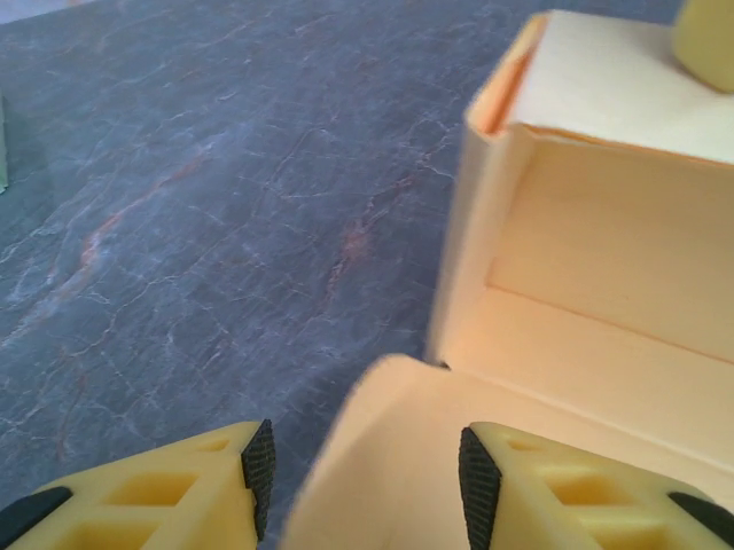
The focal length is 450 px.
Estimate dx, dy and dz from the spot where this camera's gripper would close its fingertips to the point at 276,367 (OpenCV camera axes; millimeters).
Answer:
(-31, -3, 63)

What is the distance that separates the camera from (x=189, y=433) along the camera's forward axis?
143 mm

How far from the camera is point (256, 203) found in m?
0.209

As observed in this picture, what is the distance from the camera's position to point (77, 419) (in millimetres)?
147

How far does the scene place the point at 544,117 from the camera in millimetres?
76

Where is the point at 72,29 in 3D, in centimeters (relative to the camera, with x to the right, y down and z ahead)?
(-21.3, -18.2, 33.0)

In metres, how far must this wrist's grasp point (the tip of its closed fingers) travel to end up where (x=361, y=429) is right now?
0.049

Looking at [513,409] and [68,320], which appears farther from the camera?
[68,320]

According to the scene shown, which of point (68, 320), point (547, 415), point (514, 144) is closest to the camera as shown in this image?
point (514, 144)

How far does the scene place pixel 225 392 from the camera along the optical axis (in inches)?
5.97

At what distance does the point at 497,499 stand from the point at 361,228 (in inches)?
5.52

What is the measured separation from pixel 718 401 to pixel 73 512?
0.170 metres

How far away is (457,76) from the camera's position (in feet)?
0.902

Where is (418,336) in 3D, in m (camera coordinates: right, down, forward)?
(0.020, 0.022, 0.164)

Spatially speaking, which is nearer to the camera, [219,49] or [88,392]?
[88,392]

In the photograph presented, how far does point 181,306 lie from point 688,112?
0.537ft

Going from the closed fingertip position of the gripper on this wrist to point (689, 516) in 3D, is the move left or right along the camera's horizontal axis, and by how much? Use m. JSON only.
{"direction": "right", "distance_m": 0.041}

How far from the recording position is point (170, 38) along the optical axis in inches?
12.46

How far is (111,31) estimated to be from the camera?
32.7 cm

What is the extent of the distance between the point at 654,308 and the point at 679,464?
0.045 metres

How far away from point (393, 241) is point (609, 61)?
0.117 metres

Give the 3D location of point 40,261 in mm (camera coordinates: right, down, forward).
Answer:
(-136, -6, 190)

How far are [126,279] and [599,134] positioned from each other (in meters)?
0.175

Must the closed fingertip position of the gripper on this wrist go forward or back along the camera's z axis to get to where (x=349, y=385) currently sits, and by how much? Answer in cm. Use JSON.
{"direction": "forward", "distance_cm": 5.9}

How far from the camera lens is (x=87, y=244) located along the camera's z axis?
0.195m

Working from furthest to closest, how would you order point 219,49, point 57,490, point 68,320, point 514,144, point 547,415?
point 219,49 > point 68,320 > point 547,415 > point 514,144 > point 57,490

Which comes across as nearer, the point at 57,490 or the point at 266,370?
the point at 57,490
